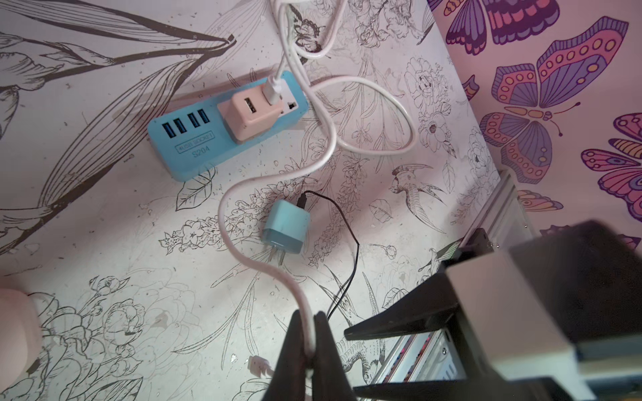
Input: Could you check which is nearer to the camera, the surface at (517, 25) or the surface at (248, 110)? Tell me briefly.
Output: The surface at (248, 110) sits closer.
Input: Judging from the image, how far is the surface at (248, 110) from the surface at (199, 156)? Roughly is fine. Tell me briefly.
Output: About 6 centimeters, straight-line.
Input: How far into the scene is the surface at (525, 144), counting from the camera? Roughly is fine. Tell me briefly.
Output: About 51 centimeters from the camera.
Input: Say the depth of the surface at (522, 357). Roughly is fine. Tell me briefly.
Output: The camera is 6 centimeters from the surface at (522, 357).
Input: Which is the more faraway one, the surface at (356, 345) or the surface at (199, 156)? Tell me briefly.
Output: The surface at (356, 345) lies farther out.
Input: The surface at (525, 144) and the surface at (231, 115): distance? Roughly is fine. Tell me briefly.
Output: Around 64 centimeters.
